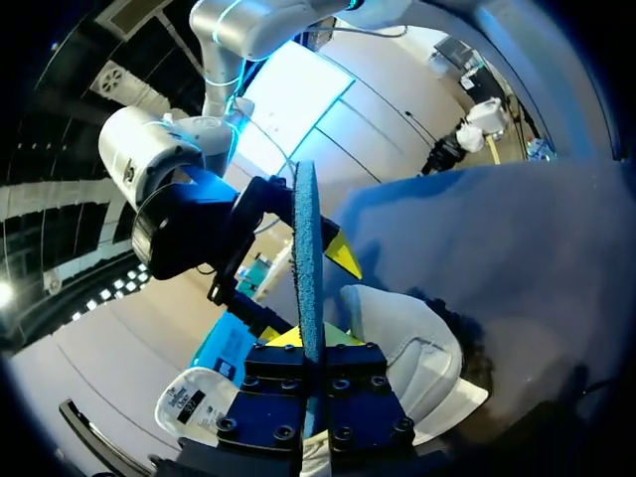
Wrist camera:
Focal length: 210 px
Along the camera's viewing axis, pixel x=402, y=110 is 1.83 metres out.
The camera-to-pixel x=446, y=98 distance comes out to 1.73 metres.
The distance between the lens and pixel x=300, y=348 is 0.08 metres.
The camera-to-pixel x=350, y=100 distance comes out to 1.82 metres.
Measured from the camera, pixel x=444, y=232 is 0.24 metres away.
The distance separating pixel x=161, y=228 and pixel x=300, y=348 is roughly 0.10 metres.
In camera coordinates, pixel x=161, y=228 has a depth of 0.10 metres.
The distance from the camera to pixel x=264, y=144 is 1.53 metres.
